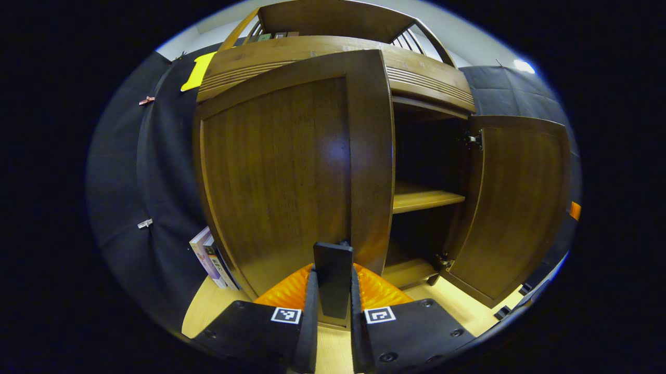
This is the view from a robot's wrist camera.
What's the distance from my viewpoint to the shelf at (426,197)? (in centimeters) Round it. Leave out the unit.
34
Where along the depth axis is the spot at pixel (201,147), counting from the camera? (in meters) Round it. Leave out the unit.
0.17
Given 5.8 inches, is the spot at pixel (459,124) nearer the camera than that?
Nope.
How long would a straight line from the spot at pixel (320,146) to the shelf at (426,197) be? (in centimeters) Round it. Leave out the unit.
32
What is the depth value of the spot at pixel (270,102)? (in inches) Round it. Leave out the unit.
5
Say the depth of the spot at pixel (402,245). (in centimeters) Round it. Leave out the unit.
59
